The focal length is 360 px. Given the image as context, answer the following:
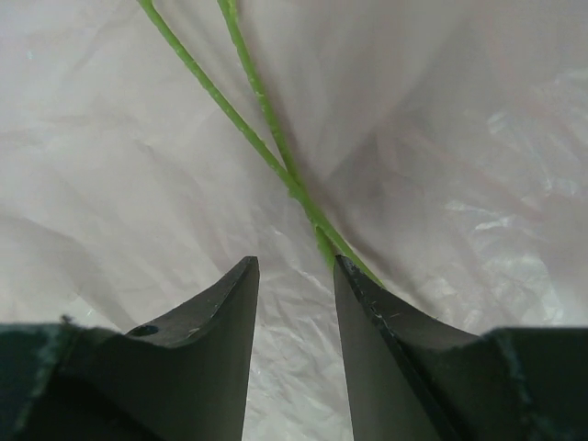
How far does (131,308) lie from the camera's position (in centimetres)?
19.9

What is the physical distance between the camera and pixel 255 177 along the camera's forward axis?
18.0cm

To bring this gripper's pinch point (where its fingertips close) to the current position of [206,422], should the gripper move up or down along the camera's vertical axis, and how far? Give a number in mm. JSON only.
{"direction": "down", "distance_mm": 26}

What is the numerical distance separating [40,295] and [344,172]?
0.19 m

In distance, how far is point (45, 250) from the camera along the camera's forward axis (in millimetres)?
208

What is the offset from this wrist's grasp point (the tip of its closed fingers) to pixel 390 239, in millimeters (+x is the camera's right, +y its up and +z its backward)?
(45, 7, -17)

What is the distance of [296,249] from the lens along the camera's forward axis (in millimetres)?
177

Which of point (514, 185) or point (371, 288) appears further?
point (514, 185)

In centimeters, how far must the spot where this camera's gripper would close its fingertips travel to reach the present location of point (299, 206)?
3.5

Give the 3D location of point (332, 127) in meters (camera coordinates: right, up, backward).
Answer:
(0.017, 0.043, -0.170)

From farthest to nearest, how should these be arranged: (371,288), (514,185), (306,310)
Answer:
(306,310)
(514,185)
(371,288)

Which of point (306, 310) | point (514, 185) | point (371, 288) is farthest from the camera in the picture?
point (306, 310)

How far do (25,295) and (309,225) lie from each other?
0.18 meters

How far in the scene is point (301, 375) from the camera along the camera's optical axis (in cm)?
18.1

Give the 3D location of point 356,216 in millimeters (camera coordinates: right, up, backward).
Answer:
(28, 1, -170)

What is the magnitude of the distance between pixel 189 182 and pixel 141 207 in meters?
0.03

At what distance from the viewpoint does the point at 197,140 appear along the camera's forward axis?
186 mm

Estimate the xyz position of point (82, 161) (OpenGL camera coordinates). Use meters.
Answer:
(-0.123, 0.032, -0.203)

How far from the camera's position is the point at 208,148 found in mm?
185

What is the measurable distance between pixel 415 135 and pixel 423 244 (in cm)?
5.0

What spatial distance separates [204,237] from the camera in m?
0.19

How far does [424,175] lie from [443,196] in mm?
12

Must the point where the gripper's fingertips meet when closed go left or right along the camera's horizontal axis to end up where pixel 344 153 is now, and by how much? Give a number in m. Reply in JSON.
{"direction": "right", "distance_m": 0.024}

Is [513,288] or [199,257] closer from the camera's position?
[513,288]

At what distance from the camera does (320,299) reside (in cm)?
17.6

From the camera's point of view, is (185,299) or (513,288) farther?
(185,299)
